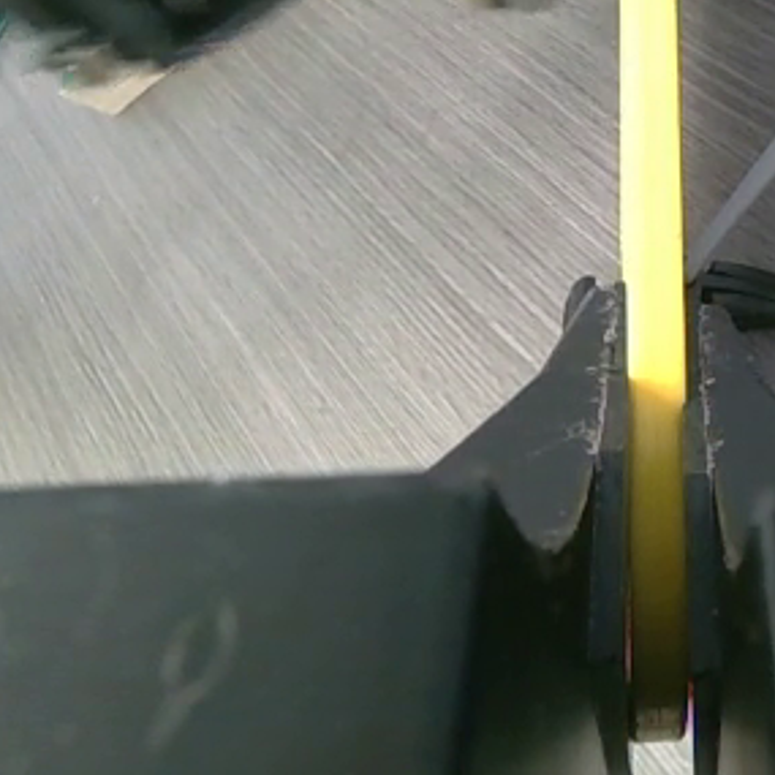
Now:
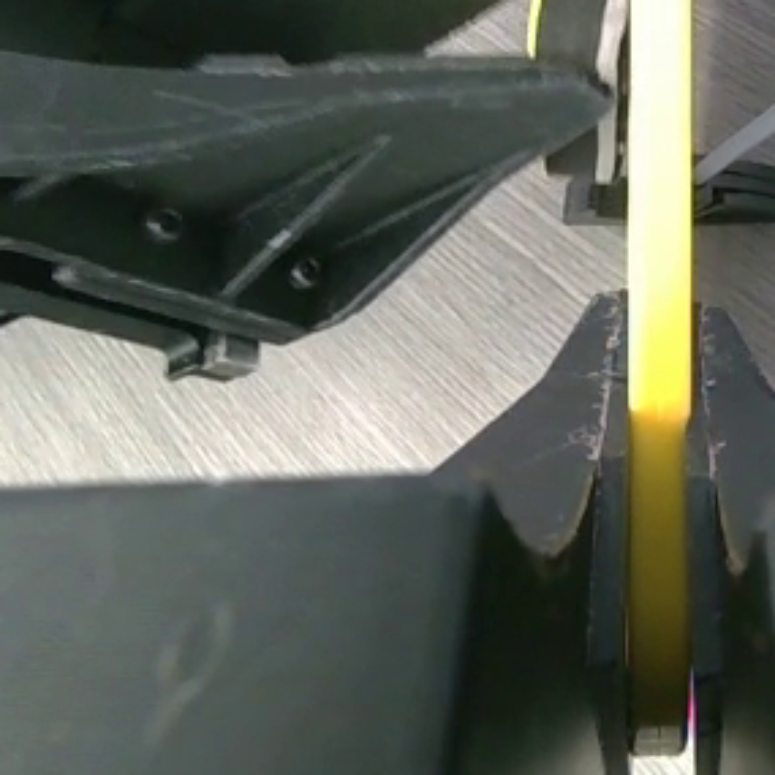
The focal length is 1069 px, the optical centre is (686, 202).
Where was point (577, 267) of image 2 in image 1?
hidden
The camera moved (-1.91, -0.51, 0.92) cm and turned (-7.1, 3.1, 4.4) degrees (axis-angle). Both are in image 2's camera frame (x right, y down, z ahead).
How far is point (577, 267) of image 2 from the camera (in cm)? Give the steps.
In image 1: hidden, so can't triangulate
Depth by eye ~ 34.1 cm
